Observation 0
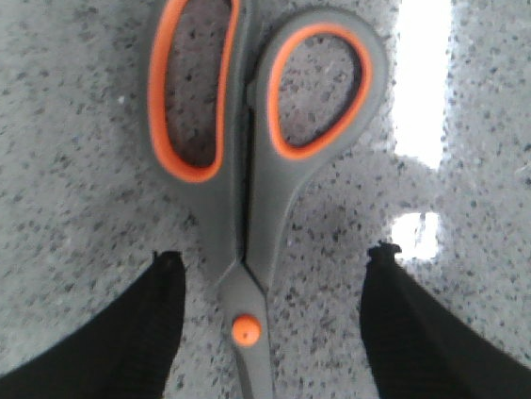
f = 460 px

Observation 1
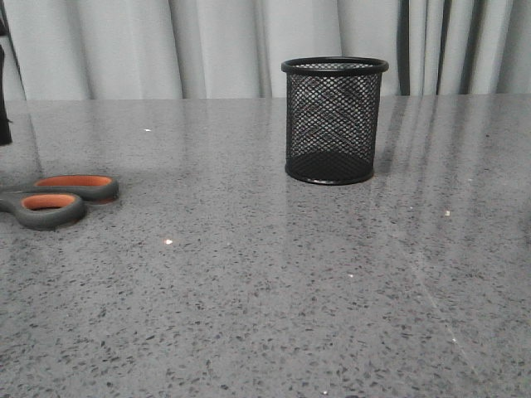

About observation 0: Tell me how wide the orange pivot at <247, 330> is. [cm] 1.0 cm
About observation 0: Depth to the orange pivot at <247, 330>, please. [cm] 16.2 cm
